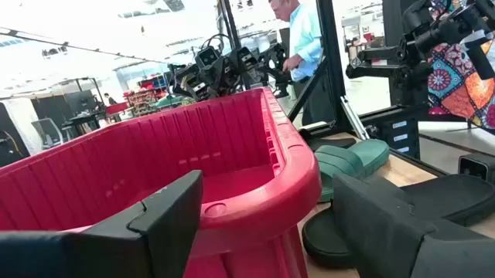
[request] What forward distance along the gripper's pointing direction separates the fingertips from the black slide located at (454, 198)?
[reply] 20.5 cm
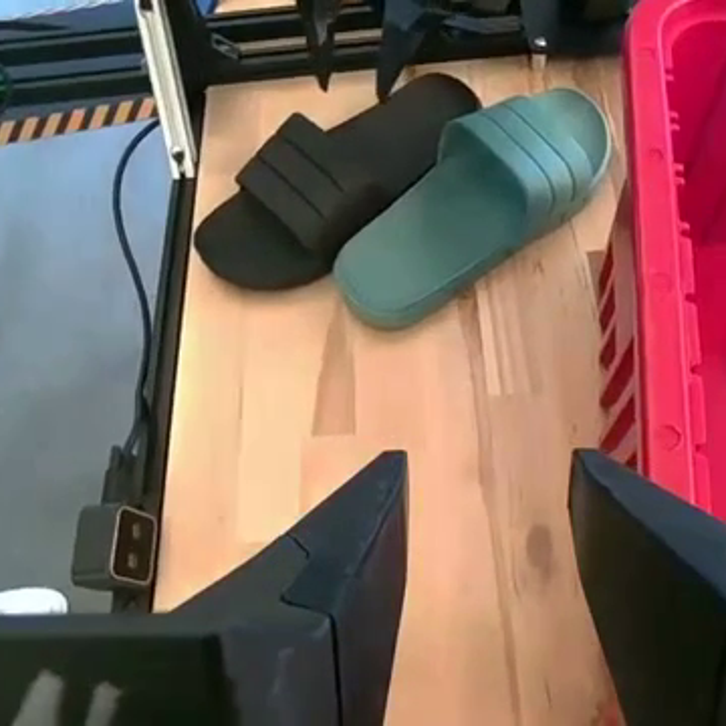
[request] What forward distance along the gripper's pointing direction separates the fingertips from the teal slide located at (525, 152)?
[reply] 40.3 cm
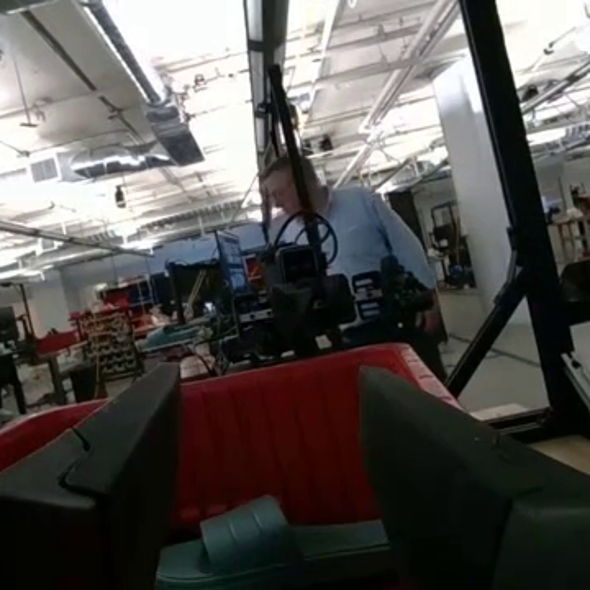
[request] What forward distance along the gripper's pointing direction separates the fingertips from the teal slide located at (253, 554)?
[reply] 27.2 cm
